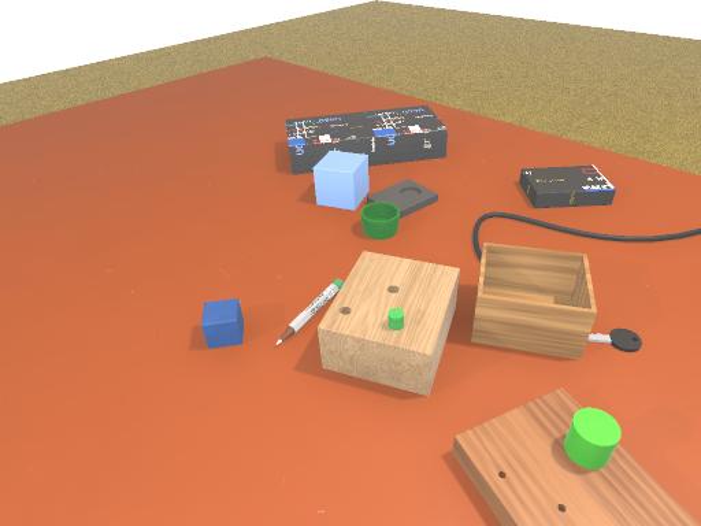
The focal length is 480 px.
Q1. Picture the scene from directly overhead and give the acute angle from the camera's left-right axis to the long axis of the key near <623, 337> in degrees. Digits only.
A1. 19

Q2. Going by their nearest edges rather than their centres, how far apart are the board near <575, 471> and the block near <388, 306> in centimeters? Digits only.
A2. 4.7

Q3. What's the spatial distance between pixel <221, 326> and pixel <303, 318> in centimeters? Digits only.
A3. 7.1

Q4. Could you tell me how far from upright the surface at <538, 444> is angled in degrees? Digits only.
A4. 90

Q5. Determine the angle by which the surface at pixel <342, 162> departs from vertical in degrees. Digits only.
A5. 90

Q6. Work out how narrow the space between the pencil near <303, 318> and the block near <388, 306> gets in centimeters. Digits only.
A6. 2.0

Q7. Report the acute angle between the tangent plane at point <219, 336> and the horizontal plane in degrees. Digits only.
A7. 90

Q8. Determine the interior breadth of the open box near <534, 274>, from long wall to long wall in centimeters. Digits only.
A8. 6.9

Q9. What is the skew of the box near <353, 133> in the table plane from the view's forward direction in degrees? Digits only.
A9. 84

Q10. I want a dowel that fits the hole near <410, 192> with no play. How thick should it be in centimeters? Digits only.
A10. 2.7

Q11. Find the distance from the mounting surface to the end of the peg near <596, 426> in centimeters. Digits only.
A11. 2.5

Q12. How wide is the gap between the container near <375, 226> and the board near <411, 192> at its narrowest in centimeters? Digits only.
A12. 0.5

